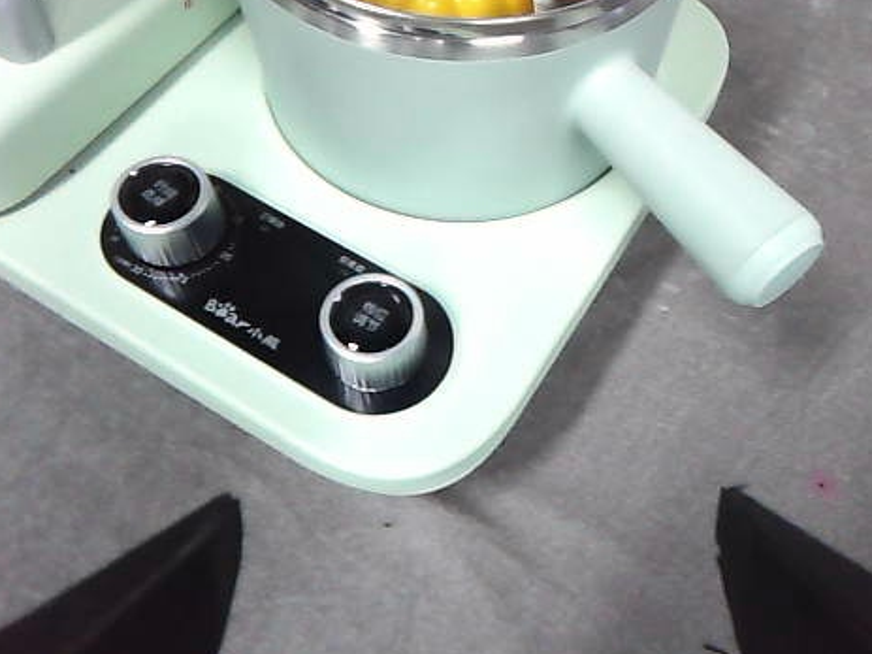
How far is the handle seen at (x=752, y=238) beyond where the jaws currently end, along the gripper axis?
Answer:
Estimated 0.118 meters.
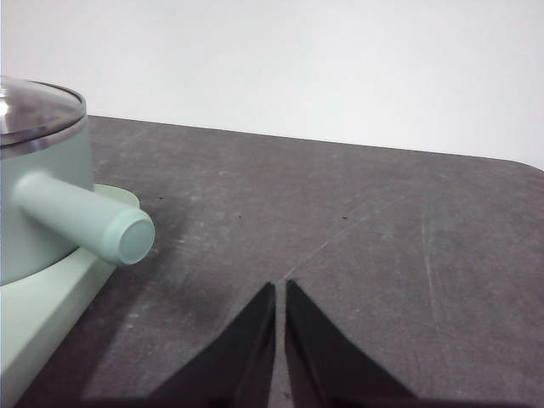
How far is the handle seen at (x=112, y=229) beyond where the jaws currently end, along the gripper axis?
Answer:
Estimated 0.070 meters.
